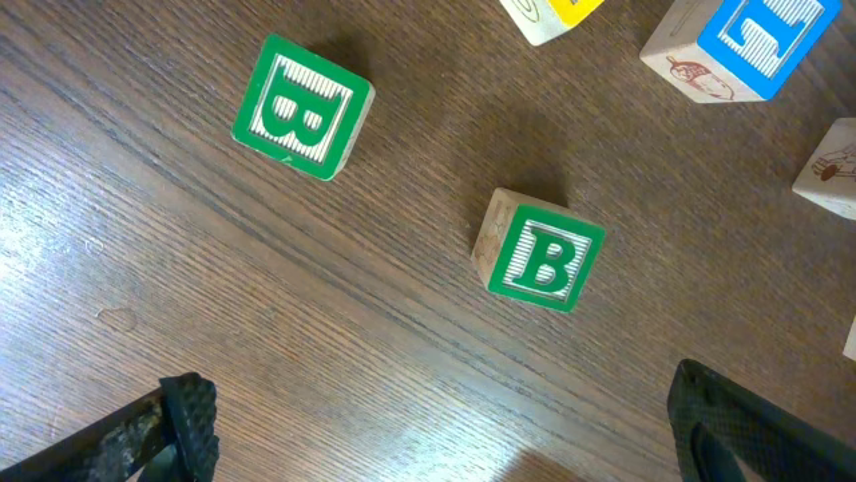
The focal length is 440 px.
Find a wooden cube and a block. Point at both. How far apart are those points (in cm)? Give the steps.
Wooden cube: at (545, 19), depth ≈ 12.7 cm
Block: at (308, 99), depth ≈ 12.0 cm
Offset in the image plane ≈ 7.2 cm
Depth offset = 12.7 - 12.0 = 0.7 cm
Distance = √(offset in the image plane² + depth offset²) = √(7.2² + 0.7²) = 7.2 cm
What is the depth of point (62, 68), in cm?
13.9
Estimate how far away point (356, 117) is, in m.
0.122
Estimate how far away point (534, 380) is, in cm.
18.3
